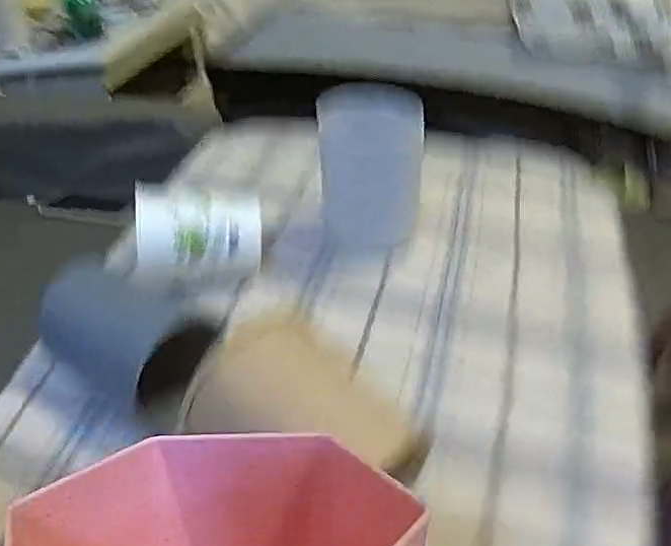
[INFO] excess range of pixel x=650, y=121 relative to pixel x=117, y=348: 105.8 cm
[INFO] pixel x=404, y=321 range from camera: 40.2 cm
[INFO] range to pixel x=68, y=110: 88.9 cm
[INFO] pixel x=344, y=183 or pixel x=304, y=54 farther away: pixel x=304, y=54
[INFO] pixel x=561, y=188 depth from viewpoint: 55.0 cm
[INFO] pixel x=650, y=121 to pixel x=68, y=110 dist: 125.8 cm
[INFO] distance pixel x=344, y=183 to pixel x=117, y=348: 19.9 cm
